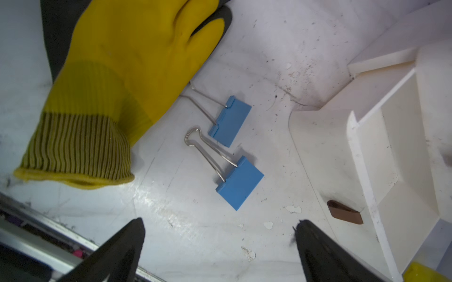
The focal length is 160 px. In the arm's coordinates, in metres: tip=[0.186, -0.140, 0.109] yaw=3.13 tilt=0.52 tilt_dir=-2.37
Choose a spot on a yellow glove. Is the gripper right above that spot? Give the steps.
Yellow glove: at (122, 60)
Going straight down, the gripper lands at: (191, 176)
Error right in the image ≈ -0.058 m
Error up in the image ≈ 0.105 m
Image right, in the arm's axes = (cos(yaw), sin(yaw)) = (cos(3.13), sin(3.13)) = (-1.000, 0.012)
Image up, in the arm's axes = (-sin(yaw), cos(yaw)) = (-0.012, -1.000)
Move = error right * image right + error up * image up = -0.058 * (-1.000, 0.012) + 0.105 * (-0.012, -1.000) = (0.057, -0.106) m
Goal = tip + move = (0.186, -0.140) + (0.057, -0.106) = (0.243, -0.246) m
Distance to move = sqrt(0.057^2 + (-0.106)^2) = 0.120 m
Lined up (within 0.02 m)? 0.120 >= 0.02, so no
